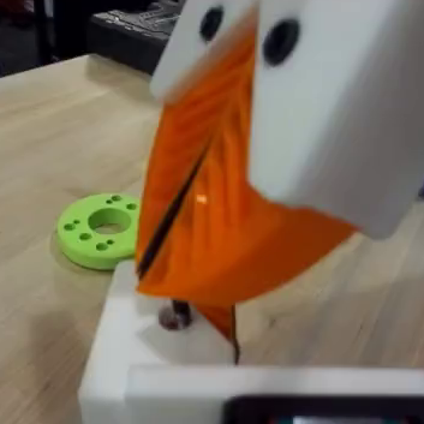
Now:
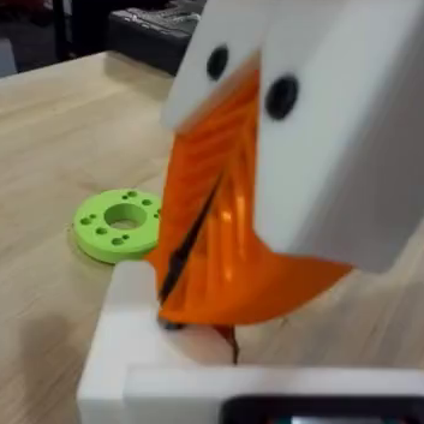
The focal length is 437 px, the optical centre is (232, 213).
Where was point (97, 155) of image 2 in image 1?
[81, 159]
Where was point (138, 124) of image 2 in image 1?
[122, 127]
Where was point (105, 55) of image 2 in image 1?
[87, 58]
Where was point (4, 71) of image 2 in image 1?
out of view
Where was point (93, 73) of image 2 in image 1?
[75, 77]
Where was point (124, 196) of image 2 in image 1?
[108, 200]
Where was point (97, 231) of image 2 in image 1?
[81, 236]
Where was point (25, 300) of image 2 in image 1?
[9, 309]
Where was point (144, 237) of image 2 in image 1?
[129, 241]
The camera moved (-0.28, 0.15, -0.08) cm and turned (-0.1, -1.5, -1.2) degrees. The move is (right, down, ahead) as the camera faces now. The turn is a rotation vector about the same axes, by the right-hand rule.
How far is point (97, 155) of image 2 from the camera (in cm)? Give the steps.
In image 1: (81, 159)
Lens distortion: small
With the camera's turn undone = (81, 159) rotated by (0.1, 1.5, 1.2) degrees = (95, 156)
Parallax in x = 95 - 97 = -2 px, too small to triangulate
Depth by eye ≈ 50.8 cm
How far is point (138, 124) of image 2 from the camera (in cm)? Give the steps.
In image 1: (122, 127)
Lens distortion: small
With the camera's turn undone = (122, 127) rotated by (0.1, 1.5, 1.2) degrees = (136, 125)
Parallax in x = 136 - 138 = -2 px, too small to triangulate
Depth by eye ≈ 58.1 cm
